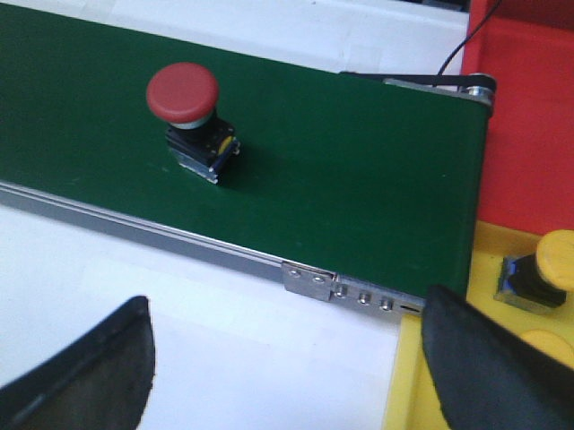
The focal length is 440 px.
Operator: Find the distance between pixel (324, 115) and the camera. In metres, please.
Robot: 0.314 metres
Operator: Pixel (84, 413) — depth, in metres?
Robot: 0.078 metres
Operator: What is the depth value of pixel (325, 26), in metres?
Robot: 0.439 metres
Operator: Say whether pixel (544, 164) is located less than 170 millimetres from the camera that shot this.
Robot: No
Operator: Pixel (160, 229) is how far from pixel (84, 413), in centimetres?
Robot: 22.0 centimetres
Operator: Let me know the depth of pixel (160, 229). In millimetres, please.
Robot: 292 millimetres
